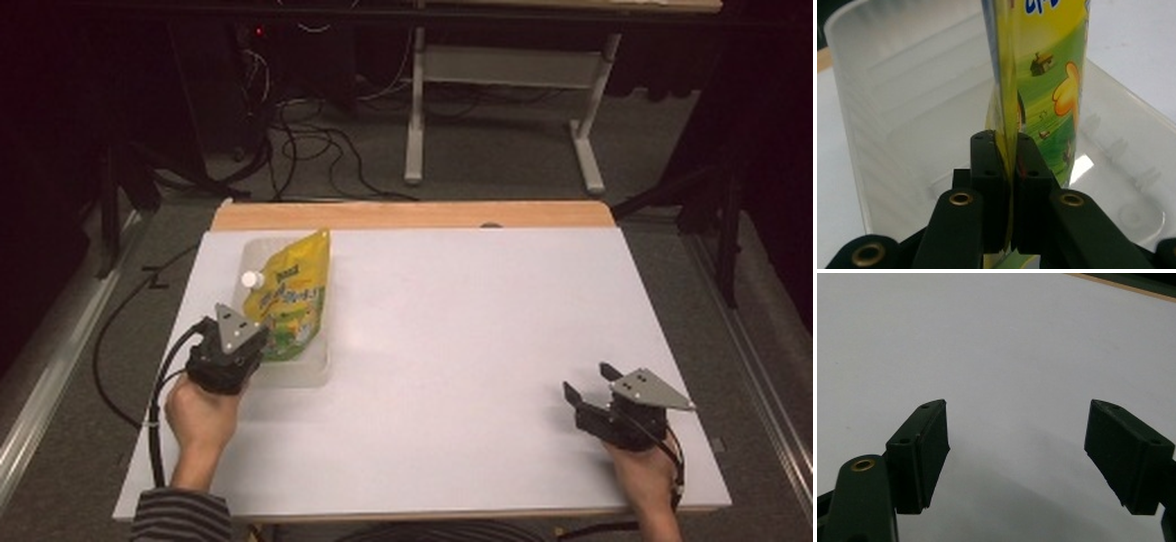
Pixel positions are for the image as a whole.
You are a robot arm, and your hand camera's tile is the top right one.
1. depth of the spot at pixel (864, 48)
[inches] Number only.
8.6
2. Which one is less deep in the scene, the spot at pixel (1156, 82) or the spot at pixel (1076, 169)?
spot at pixel (1076, 169)
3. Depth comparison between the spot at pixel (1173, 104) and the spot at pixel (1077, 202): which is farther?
spot at pixel (1173, 104)
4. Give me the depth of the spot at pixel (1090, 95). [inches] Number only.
9.2
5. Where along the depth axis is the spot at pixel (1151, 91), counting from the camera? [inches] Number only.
8.9
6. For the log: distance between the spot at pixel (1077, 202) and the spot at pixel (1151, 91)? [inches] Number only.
7.4
